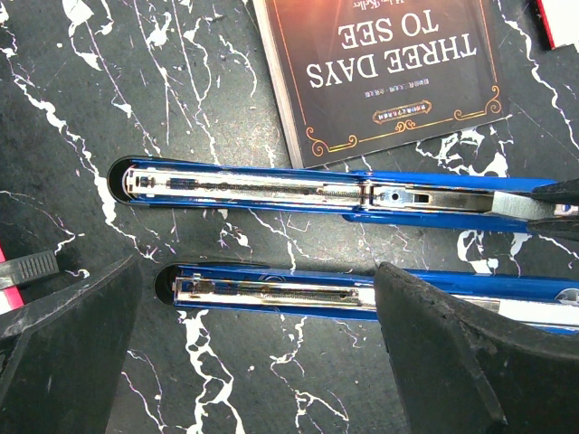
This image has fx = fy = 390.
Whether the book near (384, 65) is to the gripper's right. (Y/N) Y.
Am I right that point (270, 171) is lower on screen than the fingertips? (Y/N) N.
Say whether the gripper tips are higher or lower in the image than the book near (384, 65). Lower.
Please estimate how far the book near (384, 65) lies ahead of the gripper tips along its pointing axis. 139 millimeters.
